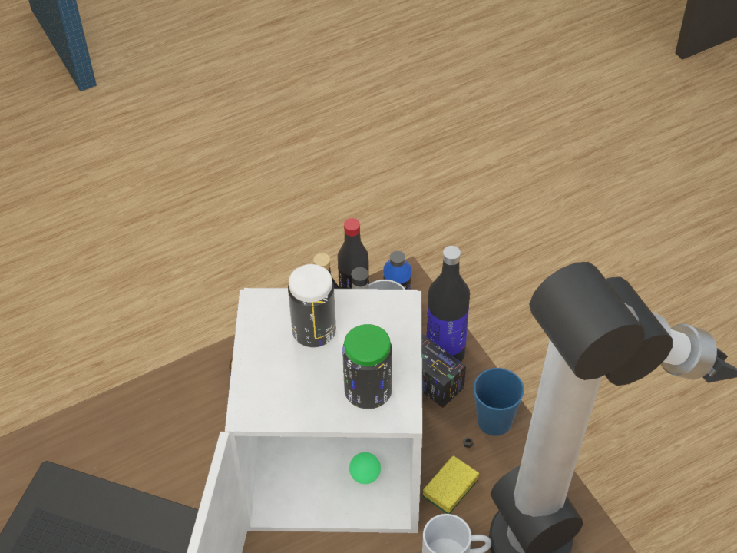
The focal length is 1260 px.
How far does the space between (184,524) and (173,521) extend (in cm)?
2.2

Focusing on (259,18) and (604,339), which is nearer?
(604,339)

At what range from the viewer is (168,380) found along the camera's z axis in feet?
7.890

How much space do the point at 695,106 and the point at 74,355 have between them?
2.002 metres

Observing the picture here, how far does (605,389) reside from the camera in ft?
10.576

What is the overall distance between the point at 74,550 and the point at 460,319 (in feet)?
2.598

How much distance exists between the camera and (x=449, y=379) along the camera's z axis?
7.576 feet

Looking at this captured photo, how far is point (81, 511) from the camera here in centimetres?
221.9

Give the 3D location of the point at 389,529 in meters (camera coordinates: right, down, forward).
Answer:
(0.037, 0.440, 2.191)

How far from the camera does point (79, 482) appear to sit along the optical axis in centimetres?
225.5

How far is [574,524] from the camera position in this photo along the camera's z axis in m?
2.052

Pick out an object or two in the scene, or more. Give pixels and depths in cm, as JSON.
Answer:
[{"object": "mug", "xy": [451, 536], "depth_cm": 217.7}, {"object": "jar", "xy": [367, 366], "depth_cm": 188.0}]

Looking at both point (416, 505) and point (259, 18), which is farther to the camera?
point (259, 18)

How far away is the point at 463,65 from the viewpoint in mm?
3994

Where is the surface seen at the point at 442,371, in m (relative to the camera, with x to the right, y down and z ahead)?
(0.137, 0.175, 2.321)

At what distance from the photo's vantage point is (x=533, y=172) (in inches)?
145.71

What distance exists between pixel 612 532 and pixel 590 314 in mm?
697
